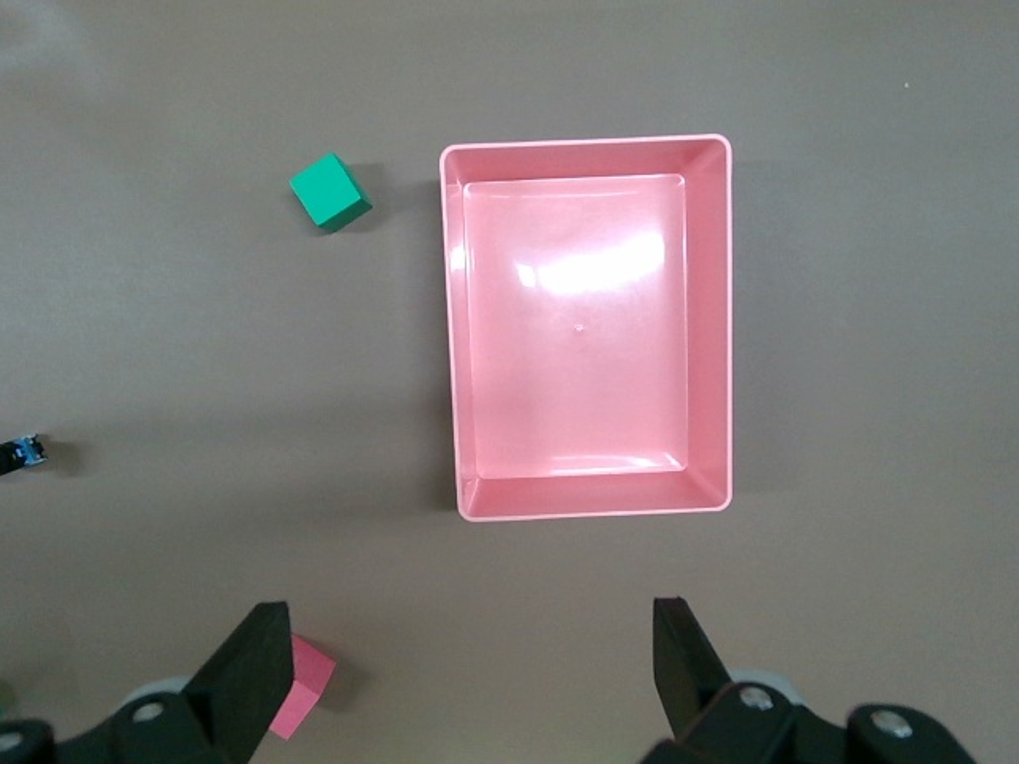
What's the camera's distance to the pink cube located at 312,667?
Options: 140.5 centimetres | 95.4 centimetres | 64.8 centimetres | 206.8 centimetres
64.8 centimetres
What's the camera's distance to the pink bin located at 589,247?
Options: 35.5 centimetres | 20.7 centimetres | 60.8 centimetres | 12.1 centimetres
60.8 centimetres
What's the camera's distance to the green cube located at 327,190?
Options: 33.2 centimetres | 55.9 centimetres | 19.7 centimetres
55.9 centimetres
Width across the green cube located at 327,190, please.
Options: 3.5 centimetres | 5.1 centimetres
5.1 centimetres
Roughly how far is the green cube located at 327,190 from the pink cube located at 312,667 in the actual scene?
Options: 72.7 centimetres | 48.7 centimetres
48.7 centimetres
